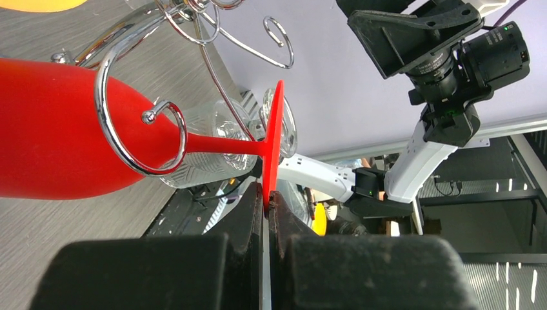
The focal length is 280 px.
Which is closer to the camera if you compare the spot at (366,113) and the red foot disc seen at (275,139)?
The red foot disc seen at (275,139)
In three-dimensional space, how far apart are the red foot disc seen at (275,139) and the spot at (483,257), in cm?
415.5 centimetres
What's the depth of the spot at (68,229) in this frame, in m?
0.377 metres
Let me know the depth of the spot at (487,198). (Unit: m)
4.205 metres
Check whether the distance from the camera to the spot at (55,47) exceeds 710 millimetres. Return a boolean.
False
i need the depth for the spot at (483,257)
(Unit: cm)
324.9 centimetres
